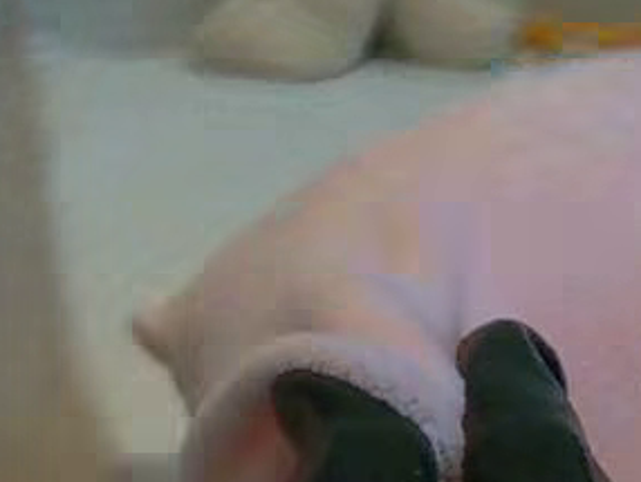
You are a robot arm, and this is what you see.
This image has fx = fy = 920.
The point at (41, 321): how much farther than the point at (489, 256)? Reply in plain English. 507mm more distance.
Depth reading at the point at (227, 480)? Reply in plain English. 103mm or so.
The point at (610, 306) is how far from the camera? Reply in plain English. Looks like 119mm.
